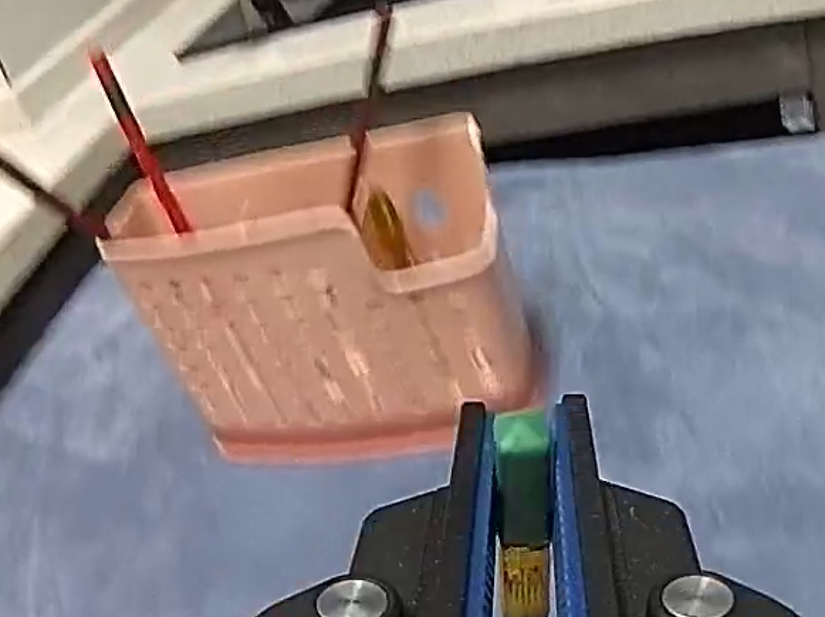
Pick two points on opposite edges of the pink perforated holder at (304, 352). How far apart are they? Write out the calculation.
Real span ≈ 16.2 cm
Edges: (284, 149), (352, 455)
Span in pixels = √((352 − 284)² + (455 − 149)²) = 313 px
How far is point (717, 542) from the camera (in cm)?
35.1
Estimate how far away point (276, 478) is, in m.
0.44
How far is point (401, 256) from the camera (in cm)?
44.1
